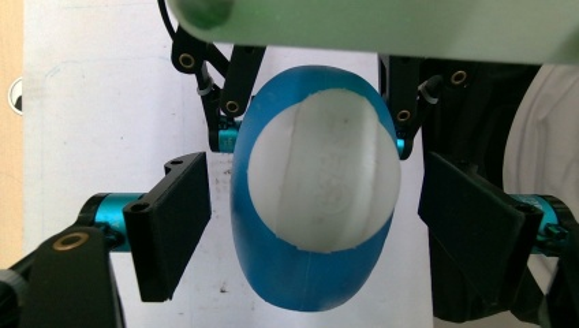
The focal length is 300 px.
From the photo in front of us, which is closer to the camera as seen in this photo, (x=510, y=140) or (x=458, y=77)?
(x=458, y=77)

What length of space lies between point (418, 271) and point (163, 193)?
1.224ft

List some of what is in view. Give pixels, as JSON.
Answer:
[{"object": "blue shoulder", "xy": [301, 280]}]

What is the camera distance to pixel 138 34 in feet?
1.236

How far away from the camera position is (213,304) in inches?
14.25

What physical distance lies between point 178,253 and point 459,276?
435 millimetres

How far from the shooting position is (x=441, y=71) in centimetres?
11.6

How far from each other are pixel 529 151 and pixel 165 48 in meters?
0.459

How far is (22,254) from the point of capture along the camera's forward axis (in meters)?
0.363

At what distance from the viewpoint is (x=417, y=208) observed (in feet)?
1.221

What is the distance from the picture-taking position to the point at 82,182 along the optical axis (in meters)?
0.367

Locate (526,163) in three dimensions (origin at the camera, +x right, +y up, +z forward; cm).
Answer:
(27.9, 0.1, 34.7)

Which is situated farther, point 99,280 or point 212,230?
point 212,230

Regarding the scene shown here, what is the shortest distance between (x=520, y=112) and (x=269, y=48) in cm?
31.9

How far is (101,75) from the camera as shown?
0.373 metres

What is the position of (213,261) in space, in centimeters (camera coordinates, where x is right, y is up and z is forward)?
(-9.4, -12.0, 36.4)

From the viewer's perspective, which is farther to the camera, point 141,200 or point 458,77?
point 458,77

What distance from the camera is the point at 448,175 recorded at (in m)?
0.091
